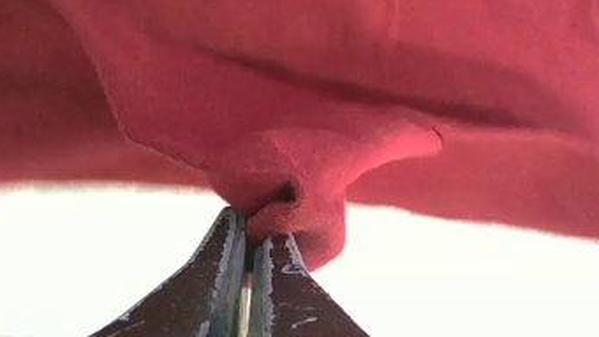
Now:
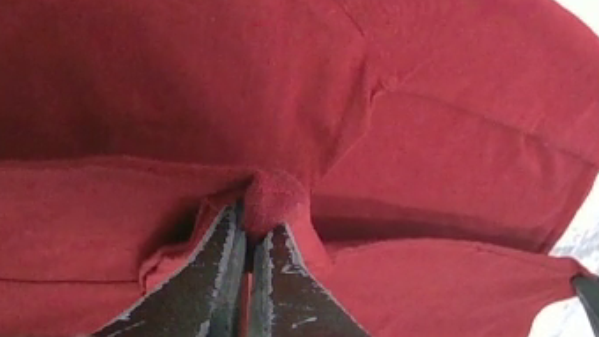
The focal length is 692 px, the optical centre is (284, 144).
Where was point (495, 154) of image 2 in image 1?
[569, 10]
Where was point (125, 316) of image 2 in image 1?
on the gripper
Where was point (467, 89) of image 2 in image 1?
out of view
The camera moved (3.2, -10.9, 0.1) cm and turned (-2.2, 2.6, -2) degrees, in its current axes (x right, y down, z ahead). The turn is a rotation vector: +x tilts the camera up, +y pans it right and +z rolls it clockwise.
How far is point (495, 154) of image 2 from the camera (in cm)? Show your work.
In image 1: (569, 10)
Lens distortion: small
Without the rotation = (569, 10) rotated by (2.2, -2.6, 2) degrees = (540, -6)
Disparity in y = -6 - 154 = -160 px
Pixels from centre = -6 - 144 = -150 px
Depth = (focal length * move down - pixels from centre * move ahead) / disparity = (692 * (-10.9) - (-150) * 0.1) / (-160) = (-7542.8 - (-15)) / (-160) = -7527.8 / (-160) = 47.0 cm
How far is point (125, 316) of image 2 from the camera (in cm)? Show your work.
In image 1: it moves with the camera, so can't triangulate
Depth: about 8.8 cm
